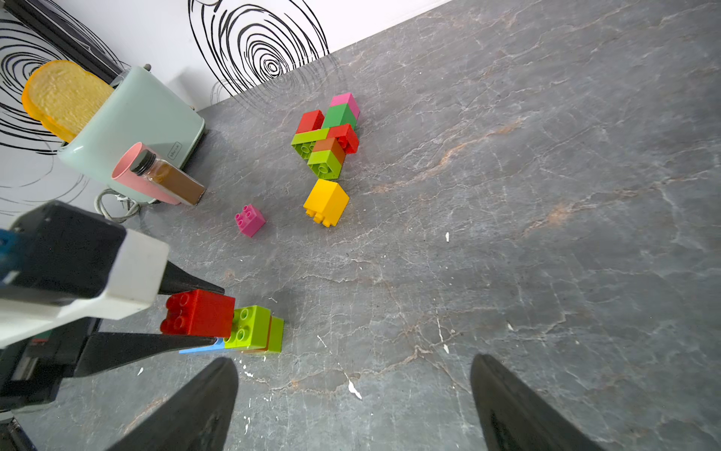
Find which of the yellow brick at (326, 202) and the lime-green plastic brick at (251, 318) lies farther from the camera. Answer in a sentence. Answer: Checking the yellow brick at (326, 202) against the lime-green plastic brick at (251, 318), the farther from the camera turns out to be the yellow brick.
What's the yellow brick at (326, 202)'s width? Answer in a sentence. Answer: The estimated width of the yellow brick at (326, 202) is 4.4 centimetres.
what's the real distance the small pink studded plastic brick at (249, 220) to the yellow brick at (326, 202)
Answer in a sentence. Answer: The vector from the small pink studded plastic brick at (249, 220) to the yellow brick at (326, 202) has a length of 14.0 centimetres.
